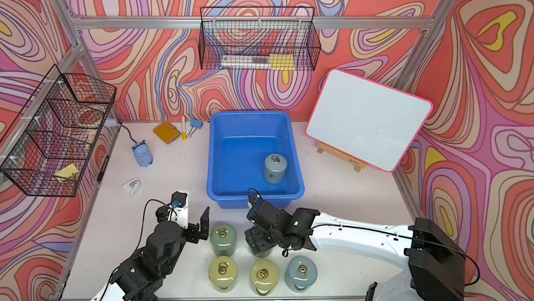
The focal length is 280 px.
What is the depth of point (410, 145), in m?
0.93
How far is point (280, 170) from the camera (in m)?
0.97
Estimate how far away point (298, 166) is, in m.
0.93
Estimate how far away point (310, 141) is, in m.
1.12
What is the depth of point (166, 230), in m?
0.58
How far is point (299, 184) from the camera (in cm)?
88.1
